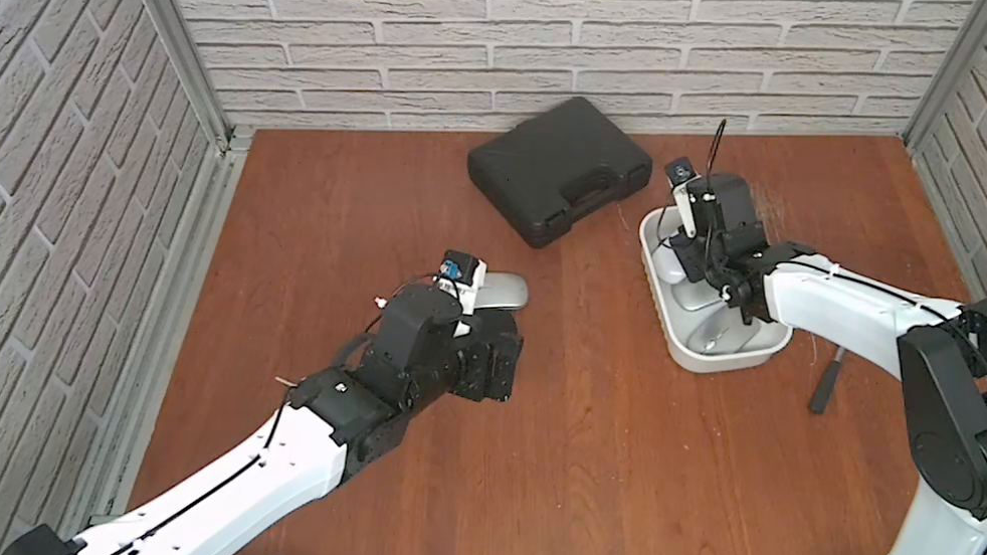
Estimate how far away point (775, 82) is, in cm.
119.6
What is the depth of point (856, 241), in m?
1.107
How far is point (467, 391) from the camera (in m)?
0.747
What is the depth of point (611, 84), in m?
1.196
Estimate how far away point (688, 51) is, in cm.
114.8
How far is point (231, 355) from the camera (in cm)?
97.6
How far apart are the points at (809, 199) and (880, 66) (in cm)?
24.4
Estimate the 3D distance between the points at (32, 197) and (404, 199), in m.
0.491
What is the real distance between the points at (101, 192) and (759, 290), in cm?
80.7
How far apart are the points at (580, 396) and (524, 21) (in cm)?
55.7
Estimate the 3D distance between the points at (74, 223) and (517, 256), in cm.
56.9
